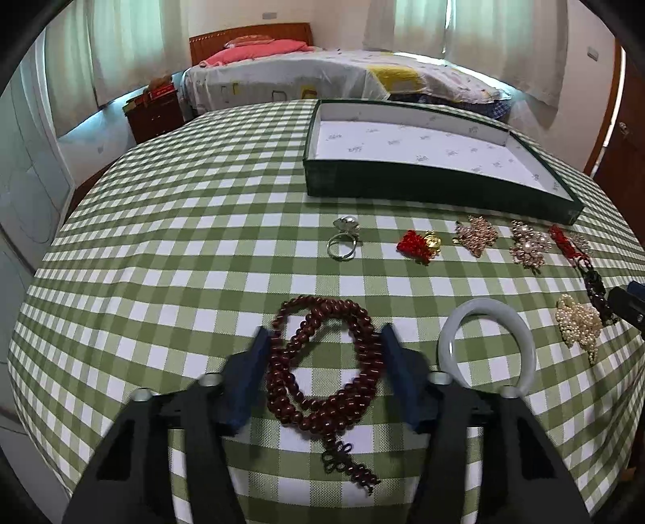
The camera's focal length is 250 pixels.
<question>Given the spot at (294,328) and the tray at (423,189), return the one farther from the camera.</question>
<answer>The tray at (423,189), it's more distant.</answer>
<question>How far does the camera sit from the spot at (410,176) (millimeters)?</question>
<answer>Roughly 176 mm.</answer>
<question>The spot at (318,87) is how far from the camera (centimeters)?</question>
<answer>Its depth is about 59.1 cm.</answer>
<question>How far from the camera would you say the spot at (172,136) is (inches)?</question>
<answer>13.8 in.</answer>
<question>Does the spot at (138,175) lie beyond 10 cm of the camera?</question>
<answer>Yes.</answer>
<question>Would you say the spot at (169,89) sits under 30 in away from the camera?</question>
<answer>No.</answer>
